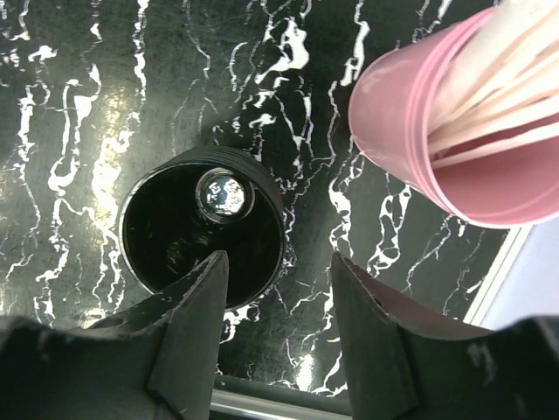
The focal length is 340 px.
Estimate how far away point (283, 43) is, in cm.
28.5
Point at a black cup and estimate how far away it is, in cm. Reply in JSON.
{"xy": [210, 200], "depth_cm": 28.2}
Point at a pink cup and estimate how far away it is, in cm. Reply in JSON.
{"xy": [503, 190], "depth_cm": 20.9}
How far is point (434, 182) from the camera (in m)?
0.17
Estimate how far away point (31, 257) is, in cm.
34.0
